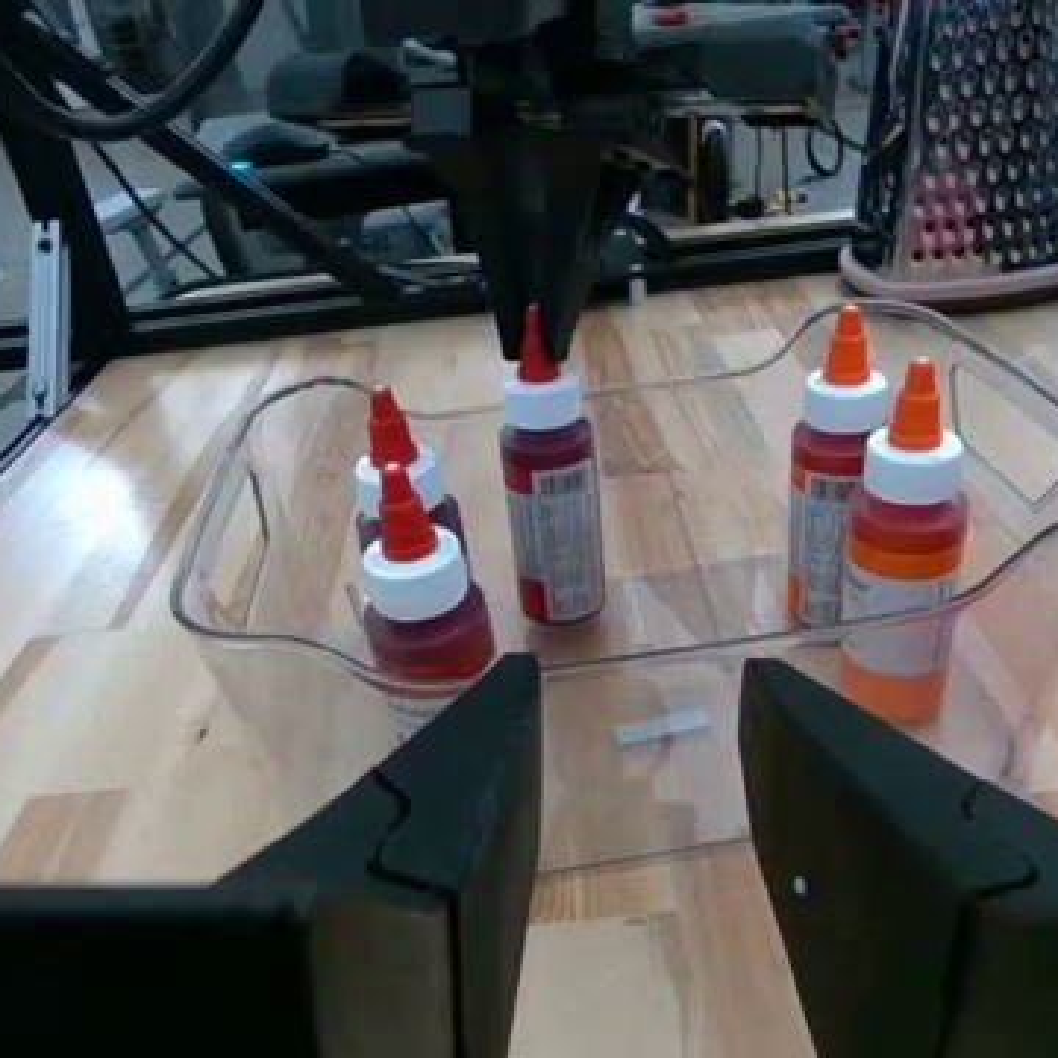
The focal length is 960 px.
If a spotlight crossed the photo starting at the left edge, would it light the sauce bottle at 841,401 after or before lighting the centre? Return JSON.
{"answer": "after"}
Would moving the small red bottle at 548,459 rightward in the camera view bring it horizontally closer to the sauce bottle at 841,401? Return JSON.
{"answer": "yes"}
